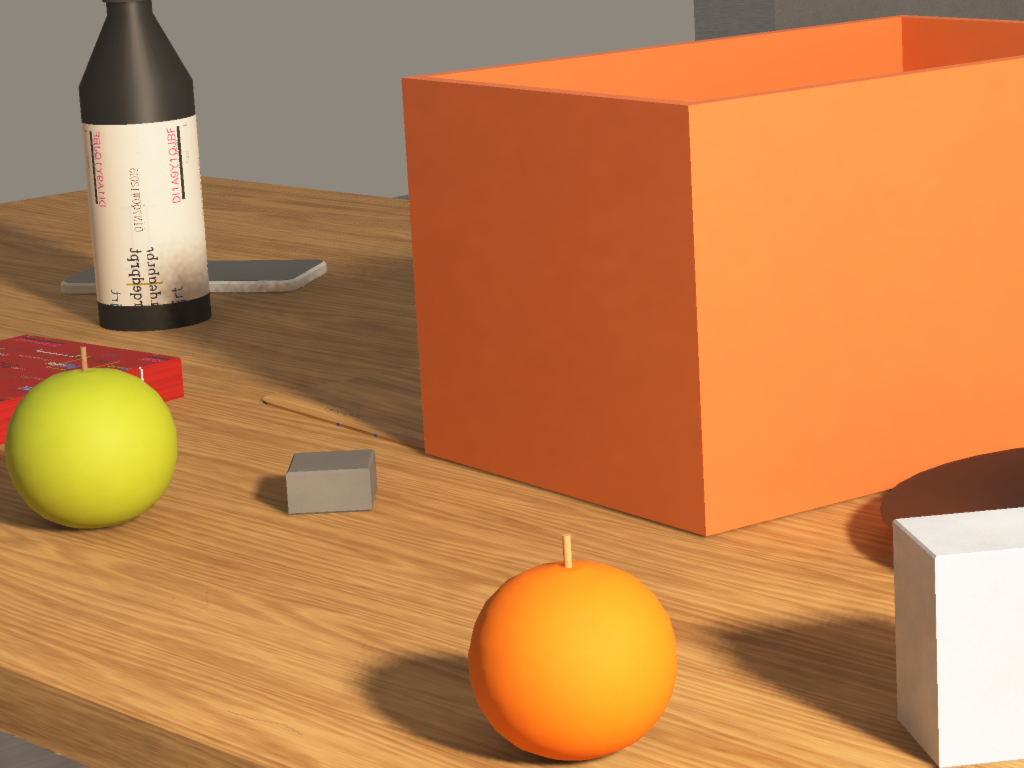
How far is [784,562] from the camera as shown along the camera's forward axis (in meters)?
1.033

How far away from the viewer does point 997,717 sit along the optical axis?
81.0 centimetres

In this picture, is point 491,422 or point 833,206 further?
point 491,422

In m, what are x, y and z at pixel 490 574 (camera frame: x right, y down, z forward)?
(-0.008, 0.073, 1.039)

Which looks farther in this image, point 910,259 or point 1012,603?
point 910,259

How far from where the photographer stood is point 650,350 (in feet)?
3.539

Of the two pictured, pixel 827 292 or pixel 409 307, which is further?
pixel 409 307

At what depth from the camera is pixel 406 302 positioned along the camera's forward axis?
5.266 ft

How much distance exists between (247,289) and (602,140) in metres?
0.613

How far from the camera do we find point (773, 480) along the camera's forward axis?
1.086 m

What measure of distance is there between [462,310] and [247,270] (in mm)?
533

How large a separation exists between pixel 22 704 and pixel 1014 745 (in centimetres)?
35.5

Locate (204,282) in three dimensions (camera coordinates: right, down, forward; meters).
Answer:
(-0.179, -0.059, 1.579)

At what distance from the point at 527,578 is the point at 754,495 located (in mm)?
270

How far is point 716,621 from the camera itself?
0.966 metres

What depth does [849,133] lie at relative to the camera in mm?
1083

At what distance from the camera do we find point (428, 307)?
1207mm
